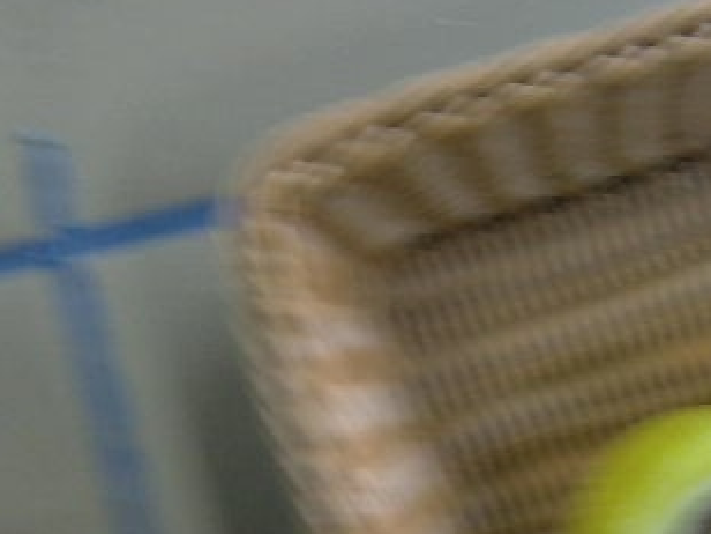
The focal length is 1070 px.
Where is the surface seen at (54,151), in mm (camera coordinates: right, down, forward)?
(-99, -38, 356)

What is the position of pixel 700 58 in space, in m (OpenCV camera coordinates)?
(0.097, -0.058, 0.303)

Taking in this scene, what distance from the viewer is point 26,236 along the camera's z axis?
35.2 cm

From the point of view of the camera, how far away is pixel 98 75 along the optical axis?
359 millimetres

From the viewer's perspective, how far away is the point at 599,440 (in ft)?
1.13

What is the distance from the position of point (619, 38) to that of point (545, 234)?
7.7 centimetres

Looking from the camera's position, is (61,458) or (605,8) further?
(605,8)

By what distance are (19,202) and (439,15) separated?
0.15 metres

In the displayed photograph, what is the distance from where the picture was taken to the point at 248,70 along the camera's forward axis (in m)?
0.36

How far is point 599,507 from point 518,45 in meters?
0.15

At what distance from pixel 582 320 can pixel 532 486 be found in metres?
0.06

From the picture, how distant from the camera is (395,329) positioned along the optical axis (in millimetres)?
345

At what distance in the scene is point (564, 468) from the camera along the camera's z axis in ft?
1.13

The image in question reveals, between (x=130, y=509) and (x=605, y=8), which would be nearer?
(x=130, y=509)

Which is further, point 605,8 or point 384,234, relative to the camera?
point 605,8

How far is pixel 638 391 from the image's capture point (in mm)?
347

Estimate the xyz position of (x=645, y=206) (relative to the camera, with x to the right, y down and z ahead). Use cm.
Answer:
(9.5, -2.0, 35.3)

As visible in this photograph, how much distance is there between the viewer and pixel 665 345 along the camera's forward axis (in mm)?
349

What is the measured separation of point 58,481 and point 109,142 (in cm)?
11.1

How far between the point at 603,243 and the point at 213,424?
5.49 inches

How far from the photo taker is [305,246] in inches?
12.22
